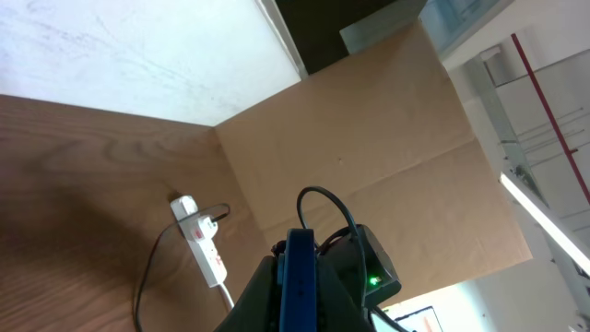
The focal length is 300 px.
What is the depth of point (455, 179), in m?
0.924
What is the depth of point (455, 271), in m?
0.939
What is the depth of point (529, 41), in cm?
247.2
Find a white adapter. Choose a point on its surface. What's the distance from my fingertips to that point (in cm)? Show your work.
Where the fingertips would meet: pixel (294, 272), depth ≈ 9.5 cm
White adapter: pixel (197, 226), depth ≈ 62.1 cm
Ahead = object depth - fingertip depth = 62.1 - 9.5 = 52.6 cm
Right of the fingertips ≈ -20.6 cm
Down from the fingertips ≈ 9.1 cm
Distance = √(ahead² + right² + down²) = √(52.6² + (-20.6)² + 9.1²) = 57.2 cm
